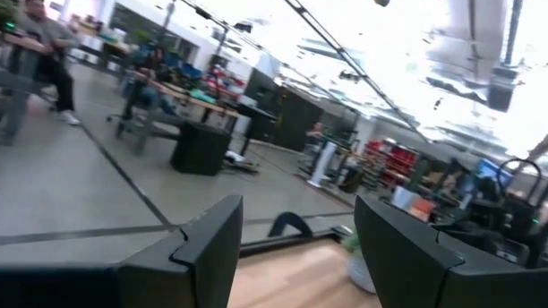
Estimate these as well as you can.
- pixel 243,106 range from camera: 3.91 m
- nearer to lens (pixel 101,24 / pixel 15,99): Pixel 15,99
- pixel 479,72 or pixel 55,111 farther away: Pixel 479,72
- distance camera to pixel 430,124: 4.64 m
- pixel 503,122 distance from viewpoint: 4.23 m
